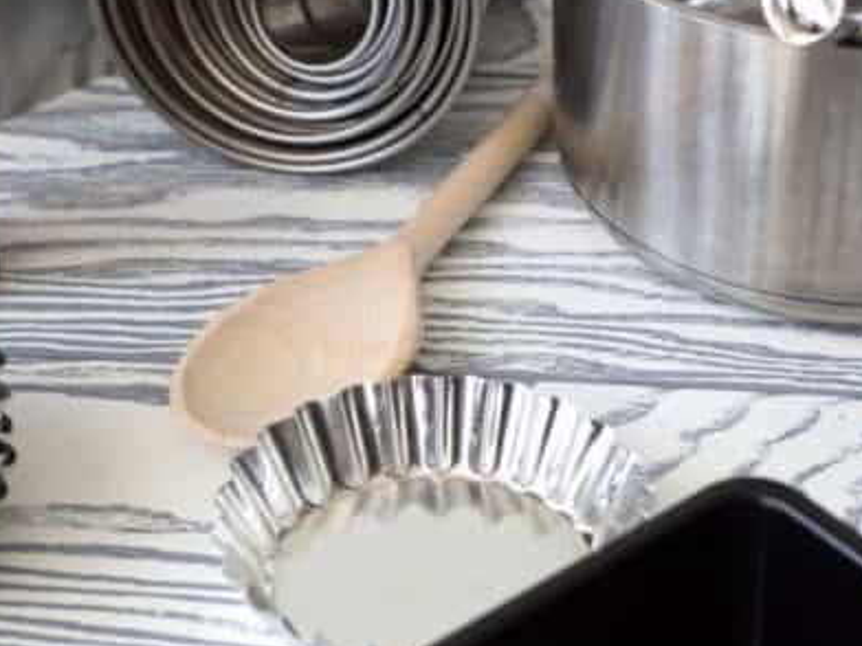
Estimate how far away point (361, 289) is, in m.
0.84
